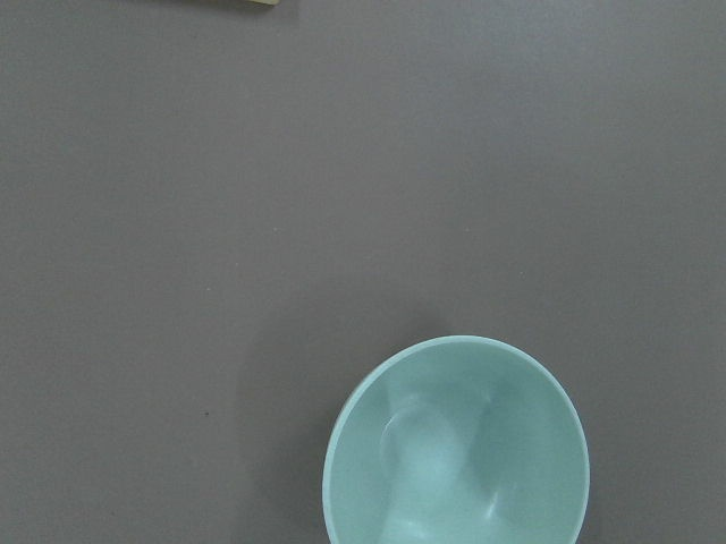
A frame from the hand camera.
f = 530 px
The distance from the camera to the spot at (x=53, y=252) is 26.5 centimetres.
Seen from the camera, the spot at (x=588, y=49) lies at a depth of 35.1 centimetres.
Of the spot at (x=41, y=491) and the spot at (x=681, y=472), the shallower in depth is the spot at (x=41, y=491).
Of the spot at (x=84, y=299) and the spot at (x=616, y=349), the lower depth value goes to the spot at (x=84, y=299).
The camera depth at the spot at (x=311, y=478) is 28.5 centimetres.
